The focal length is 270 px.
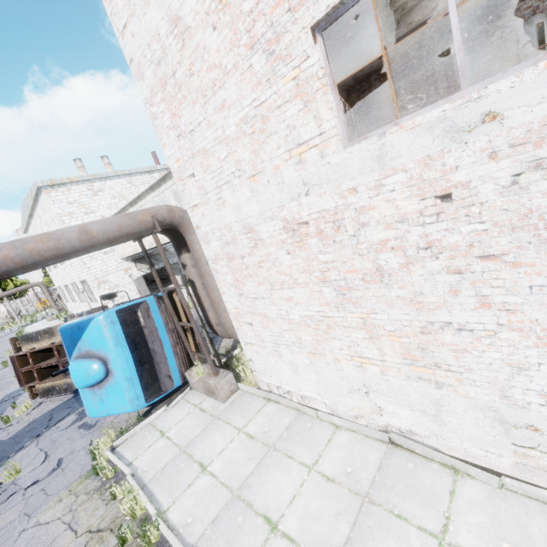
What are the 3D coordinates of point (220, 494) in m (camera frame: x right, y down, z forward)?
(-0.96, 3.95, 4.89)

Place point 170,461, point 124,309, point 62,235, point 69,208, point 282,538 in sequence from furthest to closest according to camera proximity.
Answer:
point 69,208
point 124,309
point 170,461
point 62,235
point 282,538

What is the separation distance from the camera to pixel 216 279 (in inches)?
261

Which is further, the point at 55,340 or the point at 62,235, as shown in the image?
the point at 55,340

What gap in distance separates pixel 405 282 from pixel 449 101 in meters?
2.05

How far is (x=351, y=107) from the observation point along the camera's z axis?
1153 centimetres

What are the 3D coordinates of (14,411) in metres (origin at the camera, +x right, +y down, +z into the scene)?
(-10.29, 5.49, 10.88)

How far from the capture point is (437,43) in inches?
358

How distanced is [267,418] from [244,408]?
0.82 meters

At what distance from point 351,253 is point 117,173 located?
2484 centimetres

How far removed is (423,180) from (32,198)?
28.5m

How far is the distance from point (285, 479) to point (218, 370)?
368 centimetres

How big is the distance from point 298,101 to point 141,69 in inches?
152

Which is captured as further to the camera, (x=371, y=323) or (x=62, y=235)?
(x=62, y=235)

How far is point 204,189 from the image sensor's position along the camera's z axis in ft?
18.3

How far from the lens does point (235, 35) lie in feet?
12.5

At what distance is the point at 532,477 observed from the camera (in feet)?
11.7

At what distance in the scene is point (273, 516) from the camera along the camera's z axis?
425 cm

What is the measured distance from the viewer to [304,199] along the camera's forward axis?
414 centimetres

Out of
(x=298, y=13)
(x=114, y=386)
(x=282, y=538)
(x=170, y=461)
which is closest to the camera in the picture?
(x=298, y=13)

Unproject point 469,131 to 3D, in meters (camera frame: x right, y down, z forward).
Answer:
(1.89, -1.37, 2.64)

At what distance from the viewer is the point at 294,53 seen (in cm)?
340

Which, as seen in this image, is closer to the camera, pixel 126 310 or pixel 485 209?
pixel 485 209
